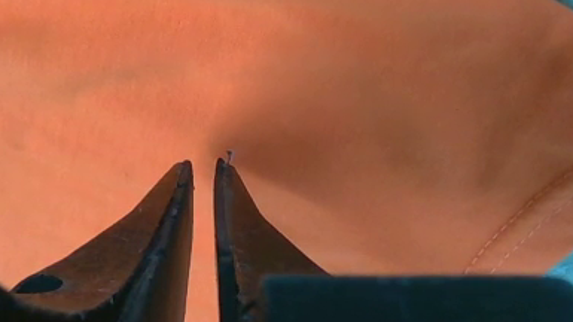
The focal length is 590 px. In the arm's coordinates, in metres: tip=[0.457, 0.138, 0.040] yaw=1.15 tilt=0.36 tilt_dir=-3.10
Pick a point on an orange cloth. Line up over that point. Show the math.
Orange cloth: pixel (5, 14)
Where the gripper would land: (215, 138)
Offset right in the image: about -0.056 m
Offset up in the image: about 0.034 m
Image right, in the arm's axes = (cos(yaw), sin(yaw)) = (cos(1.15), sin(1.15)) = (0.408, 0.913)
Image up, in the arm's axes = (-sin(yaw), cos(yaw)) = (-0.913, 0.408)
Move = offset right * image right + offset up * image up = -0.056 * (0.408, 0.913) + 0.034 * (-0.913, 0.408) = (-0.054, -0.037) m
Goal = tip + move = (0.457, 0.138) + (-0.054, -0.037) = (0.403, 0.101) m
Distance to move = sqrt((-0.054)^2 + (-0.037)^2) = 0.065 m
Already lined up (within 0.02 m)? 0.065 >= 0.02, so no
